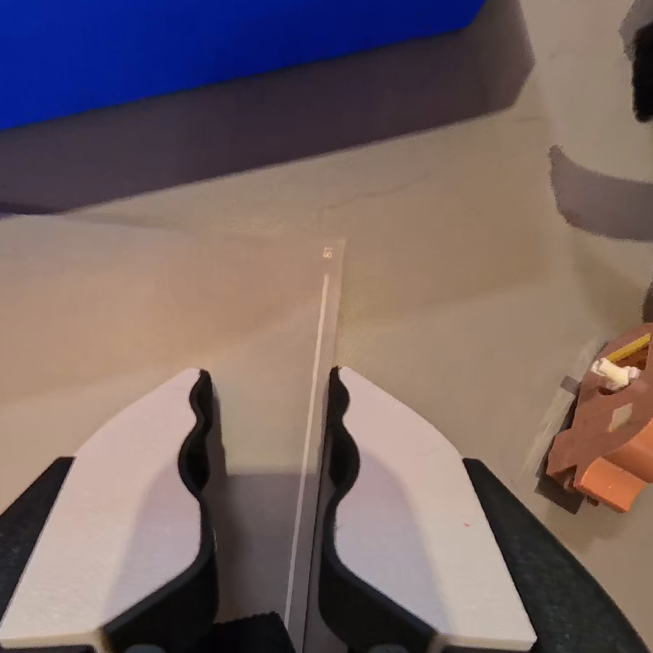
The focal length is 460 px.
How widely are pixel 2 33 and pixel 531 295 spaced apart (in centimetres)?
17.3

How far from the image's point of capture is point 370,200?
0.173 metres

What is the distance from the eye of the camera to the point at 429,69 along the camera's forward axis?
0.613ft

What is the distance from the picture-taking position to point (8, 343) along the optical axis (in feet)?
0.471

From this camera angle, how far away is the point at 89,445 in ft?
0.286

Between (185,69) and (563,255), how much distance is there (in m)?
0.140

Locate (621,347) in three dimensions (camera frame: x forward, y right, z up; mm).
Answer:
(163, 93, -9)

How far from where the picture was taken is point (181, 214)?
0.534 feet

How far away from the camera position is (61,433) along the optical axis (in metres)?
0.139

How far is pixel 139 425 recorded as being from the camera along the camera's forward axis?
9.5cm

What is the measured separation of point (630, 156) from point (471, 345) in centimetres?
8.8

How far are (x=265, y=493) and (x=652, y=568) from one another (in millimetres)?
134

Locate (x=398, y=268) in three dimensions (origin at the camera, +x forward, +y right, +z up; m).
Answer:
(0.170, 0.023, 0.018)

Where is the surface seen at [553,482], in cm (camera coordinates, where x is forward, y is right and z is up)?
(16.1, 7.6, -5.4)

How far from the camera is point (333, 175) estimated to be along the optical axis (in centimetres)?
17.3

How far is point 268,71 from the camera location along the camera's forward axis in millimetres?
176

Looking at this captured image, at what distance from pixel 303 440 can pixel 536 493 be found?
81 millimetres
